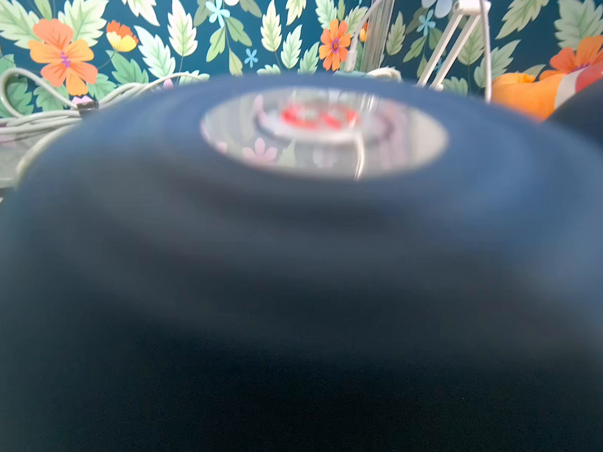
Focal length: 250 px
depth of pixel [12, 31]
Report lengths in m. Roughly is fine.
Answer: The camera is separated from pixel [12, 31] by 0.29 m.
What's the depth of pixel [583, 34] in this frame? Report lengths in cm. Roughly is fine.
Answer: The estimated depth of pixel [583, 34] from the camera is 40 cm.
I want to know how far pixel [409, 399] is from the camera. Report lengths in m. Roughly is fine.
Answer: Pixel [409, 399] has a depth from the camera of 0.07 m.
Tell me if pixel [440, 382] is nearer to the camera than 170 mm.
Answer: Yes
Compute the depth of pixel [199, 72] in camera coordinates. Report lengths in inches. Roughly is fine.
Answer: Measured from the camera, pixel [199, 72] is 17 in away.
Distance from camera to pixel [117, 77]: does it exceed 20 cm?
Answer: Yes
